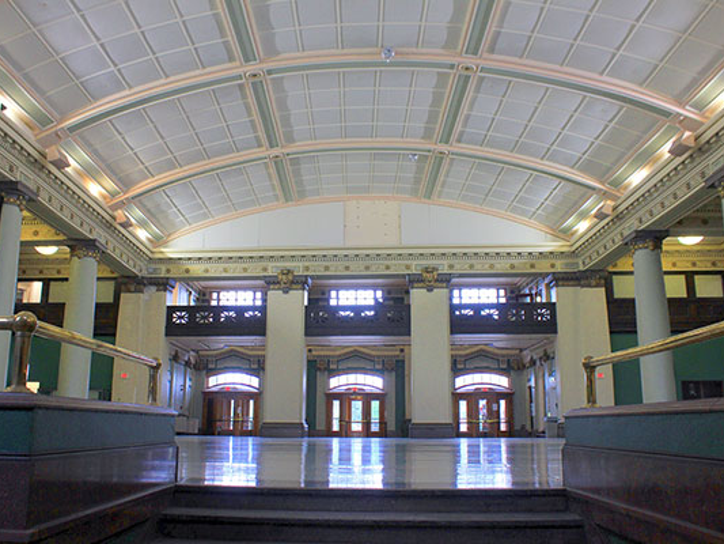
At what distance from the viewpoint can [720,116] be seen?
42.7 ft

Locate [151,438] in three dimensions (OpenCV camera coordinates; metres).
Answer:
(-1.76, 1.39, 5.37)

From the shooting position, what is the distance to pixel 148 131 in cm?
1630

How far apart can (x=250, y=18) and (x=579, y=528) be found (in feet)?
36.6

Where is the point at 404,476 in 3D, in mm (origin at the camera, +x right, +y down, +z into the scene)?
(428, 2079, 6542)

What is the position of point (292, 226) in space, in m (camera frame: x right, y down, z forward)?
(-2.53, -1.66, 23.43)

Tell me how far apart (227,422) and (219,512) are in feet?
78.3

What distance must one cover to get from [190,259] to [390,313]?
7.52m

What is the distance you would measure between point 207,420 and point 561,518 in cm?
2494

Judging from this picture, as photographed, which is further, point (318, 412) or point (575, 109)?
point (318, 412)

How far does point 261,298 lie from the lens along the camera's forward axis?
2792cm

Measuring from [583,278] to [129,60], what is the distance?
16318 millimetres

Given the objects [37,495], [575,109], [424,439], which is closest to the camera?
[37,495]

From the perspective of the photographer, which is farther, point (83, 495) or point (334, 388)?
point (334, 388)

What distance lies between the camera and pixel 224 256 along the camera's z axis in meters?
23.4

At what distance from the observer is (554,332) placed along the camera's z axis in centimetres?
2286

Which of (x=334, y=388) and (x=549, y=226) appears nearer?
(x=549, y=226)

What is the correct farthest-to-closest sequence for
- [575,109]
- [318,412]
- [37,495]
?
[318,412] > [575,109] > [37,495]

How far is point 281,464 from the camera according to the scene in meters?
8.20

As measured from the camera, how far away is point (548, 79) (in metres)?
14.3

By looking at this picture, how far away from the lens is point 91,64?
13.2 m

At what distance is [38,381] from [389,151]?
1532 centimetres

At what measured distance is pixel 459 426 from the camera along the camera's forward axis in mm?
27516
